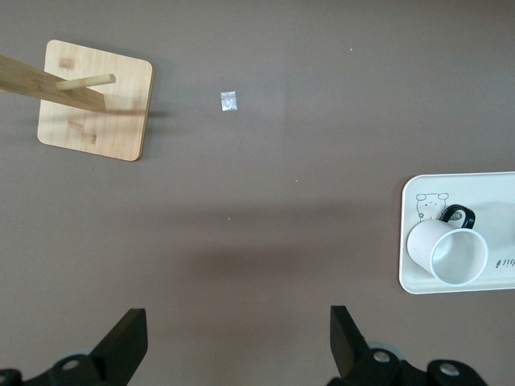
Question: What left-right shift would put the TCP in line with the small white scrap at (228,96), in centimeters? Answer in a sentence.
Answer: The horizontal offset in the image from the tool tip to the small white scrap at (228,96) is 4.2 cm to the left.

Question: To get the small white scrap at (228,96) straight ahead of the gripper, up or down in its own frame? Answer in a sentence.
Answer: To aim directly at the small white scrap at (228,96), the end effector must shift, in its own frame, up.

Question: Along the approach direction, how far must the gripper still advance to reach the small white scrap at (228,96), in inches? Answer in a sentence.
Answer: Projected onto the approach axis, the distance from the fingertips to the small white scrap at (228,96) comes to 14.1 in.

